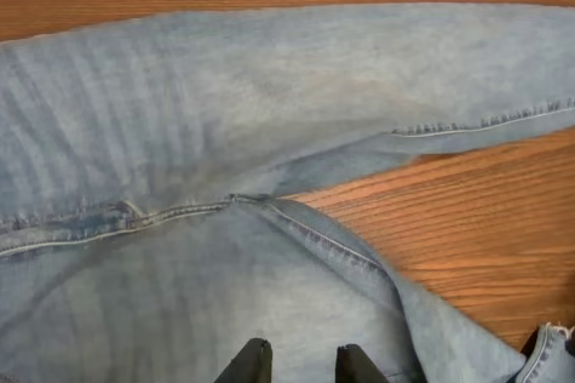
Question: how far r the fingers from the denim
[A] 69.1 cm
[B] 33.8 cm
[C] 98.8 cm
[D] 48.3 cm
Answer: [B]

